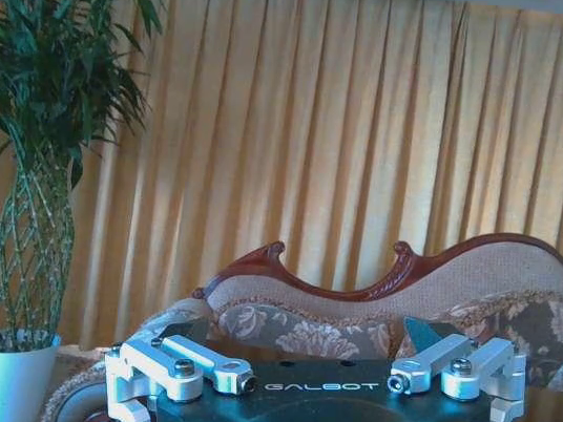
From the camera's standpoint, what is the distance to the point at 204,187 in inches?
94.57

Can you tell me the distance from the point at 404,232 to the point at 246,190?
3.071 feet

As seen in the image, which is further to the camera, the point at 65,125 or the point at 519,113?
the point at 519,113

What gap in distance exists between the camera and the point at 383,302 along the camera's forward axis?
5.940ft

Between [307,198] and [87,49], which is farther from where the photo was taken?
[307,198]

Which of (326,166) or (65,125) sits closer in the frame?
(65,125)

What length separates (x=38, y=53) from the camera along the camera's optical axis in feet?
5.256

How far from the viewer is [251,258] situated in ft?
6.105

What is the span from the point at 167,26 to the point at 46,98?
0.995 m

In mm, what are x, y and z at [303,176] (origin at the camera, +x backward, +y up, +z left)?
(-2385, 194, -124)

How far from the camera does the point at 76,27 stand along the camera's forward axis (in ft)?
6.099

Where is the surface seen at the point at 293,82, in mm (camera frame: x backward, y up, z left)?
(-2392, 732, -70)

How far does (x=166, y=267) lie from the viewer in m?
2.418

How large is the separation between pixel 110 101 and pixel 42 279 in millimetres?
858

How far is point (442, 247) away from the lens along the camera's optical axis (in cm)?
237.5

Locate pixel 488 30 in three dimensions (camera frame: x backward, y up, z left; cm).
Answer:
(-239.5, 103.6, -119.4)

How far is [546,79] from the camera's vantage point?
2392mm

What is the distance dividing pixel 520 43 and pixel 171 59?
79.16 inches

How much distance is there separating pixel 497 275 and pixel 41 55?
80.84 inches

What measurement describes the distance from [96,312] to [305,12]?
210.1cm

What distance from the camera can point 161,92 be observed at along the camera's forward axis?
240.6cm
